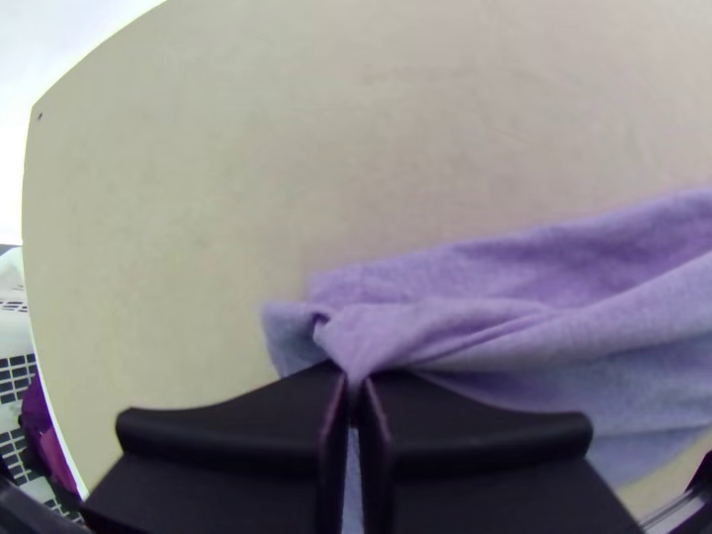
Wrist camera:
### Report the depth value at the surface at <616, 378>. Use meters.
0.111 meters

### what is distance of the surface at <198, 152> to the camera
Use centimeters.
15.0 centimeters

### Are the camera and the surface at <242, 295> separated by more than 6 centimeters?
yes

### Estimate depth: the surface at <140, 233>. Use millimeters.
154 millimeters

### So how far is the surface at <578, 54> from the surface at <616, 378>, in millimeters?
164 millimeters

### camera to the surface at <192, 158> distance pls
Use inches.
5.9 inches

